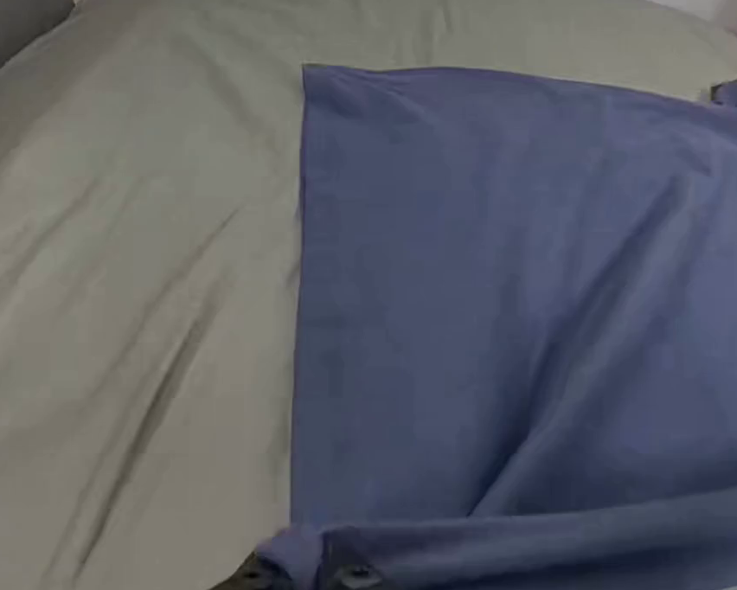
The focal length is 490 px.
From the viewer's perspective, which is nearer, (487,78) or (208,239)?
(208,239)

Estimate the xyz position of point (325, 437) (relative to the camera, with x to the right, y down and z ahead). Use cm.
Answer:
(-1.8, 6.0, 20.2)

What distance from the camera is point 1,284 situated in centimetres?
25.4

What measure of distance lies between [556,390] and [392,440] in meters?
0.081

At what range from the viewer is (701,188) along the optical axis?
0.329 meters

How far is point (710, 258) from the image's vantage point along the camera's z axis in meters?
0.281

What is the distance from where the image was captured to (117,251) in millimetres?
274

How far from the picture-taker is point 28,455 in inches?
7.25

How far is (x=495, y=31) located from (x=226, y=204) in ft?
1.423

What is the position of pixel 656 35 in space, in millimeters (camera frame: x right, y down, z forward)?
(468, -418, 644)

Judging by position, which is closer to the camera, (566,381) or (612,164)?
(566,381)

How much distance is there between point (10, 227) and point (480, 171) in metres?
0.333

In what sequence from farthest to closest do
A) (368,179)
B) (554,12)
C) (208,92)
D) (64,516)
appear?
(554,12)
(208,92)
(368,179)
(64,516)

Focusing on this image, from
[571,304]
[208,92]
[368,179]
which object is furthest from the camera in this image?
[208,92]

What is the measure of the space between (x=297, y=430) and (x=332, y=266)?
9.7cm

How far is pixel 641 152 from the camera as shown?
1.165 ft

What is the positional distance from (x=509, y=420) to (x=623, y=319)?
8.9 cm

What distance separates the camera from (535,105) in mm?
391

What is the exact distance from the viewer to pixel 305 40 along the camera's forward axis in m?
0.495

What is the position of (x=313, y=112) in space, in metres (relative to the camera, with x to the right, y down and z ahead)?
(-0.041, -0.148, 0.381)

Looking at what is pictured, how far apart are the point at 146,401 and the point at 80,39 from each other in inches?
24.52

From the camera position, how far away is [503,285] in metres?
0.258

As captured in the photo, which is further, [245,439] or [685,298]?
[685,298]
